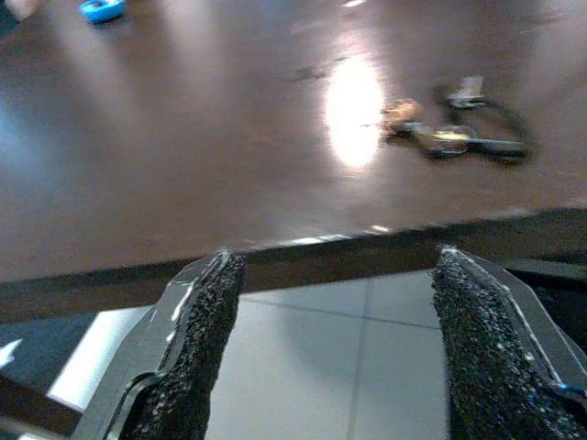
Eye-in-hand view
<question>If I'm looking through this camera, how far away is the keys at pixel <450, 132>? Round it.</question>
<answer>Approximately 0.20 m.</answer>
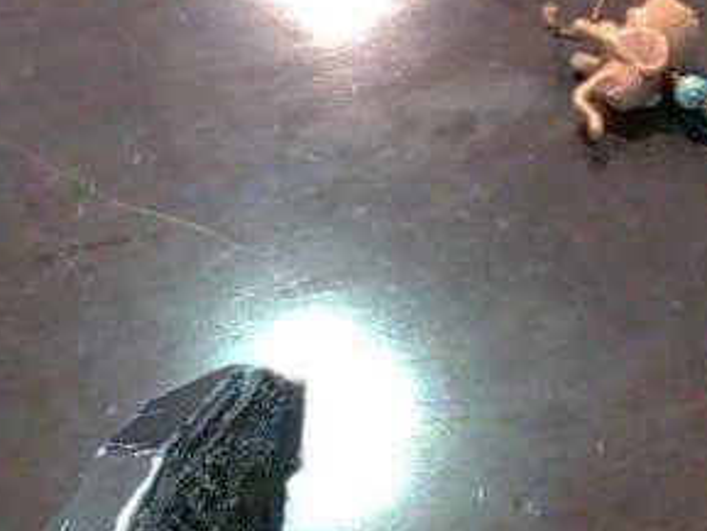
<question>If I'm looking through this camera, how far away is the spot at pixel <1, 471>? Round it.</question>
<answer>Approximately 0.17 m.</answer>
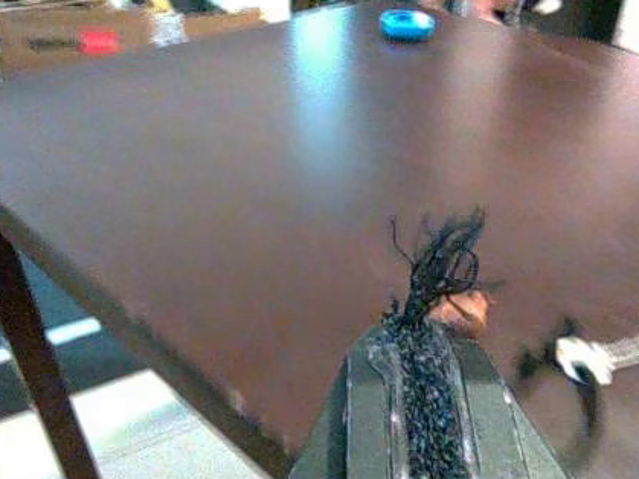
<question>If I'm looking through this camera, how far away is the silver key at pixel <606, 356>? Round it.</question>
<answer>Approximately 0.29 m.</answer>
